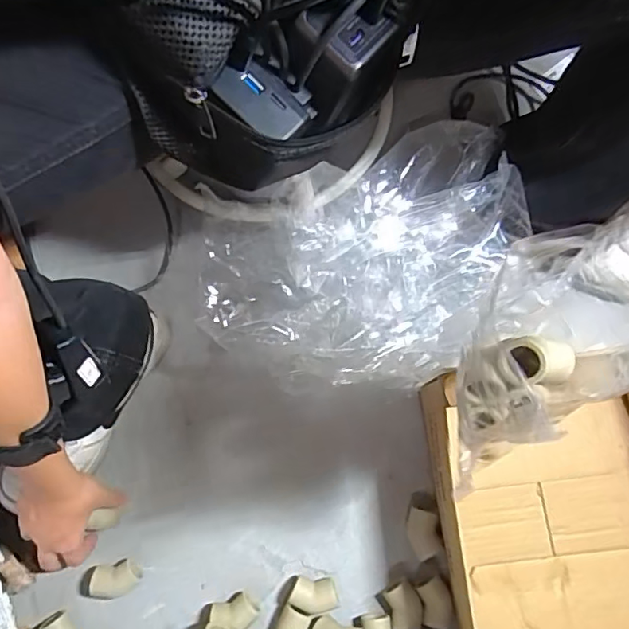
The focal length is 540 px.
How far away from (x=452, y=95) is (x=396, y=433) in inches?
15.92

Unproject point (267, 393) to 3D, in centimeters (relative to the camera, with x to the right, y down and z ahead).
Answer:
(-5.1, 8.6, 58.6)

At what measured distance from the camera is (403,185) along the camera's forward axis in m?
0.516

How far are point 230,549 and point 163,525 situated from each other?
0.074 metres

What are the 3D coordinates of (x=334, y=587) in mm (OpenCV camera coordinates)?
(20, 270, 527)

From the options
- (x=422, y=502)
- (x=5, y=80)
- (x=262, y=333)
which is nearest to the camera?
(x=5, y=80)

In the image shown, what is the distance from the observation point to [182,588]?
1.758ft

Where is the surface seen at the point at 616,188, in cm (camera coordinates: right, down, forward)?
(22.1, -9.2, 40.1)

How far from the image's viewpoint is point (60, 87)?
1.029 feet

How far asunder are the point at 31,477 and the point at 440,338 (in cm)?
37.6

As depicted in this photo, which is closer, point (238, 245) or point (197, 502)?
point (238, 245)

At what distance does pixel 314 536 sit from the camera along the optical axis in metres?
0.548

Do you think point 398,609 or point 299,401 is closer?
point 398,609

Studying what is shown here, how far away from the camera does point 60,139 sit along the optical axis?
0.324 metres

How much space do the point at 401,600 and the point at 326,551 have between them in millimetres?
85

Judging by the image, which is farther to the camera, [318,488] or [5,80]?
[318,488]

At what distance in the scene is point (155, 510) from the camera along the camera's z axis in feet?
1.830

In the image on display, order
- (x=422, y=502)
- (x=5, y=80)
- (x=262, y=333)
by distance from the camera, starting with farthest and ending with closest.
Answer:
(x=422, y=502) → (x=262, y=333) → (x=5, y=80)

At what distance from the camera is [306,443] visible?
574 millimetres

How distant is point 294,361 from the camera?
1.532 ft

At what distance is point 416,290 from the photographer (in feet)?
1.627

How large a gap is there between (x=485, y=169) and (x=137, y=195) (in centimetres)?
37.3

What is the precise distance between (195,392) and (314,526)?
18.9 cm
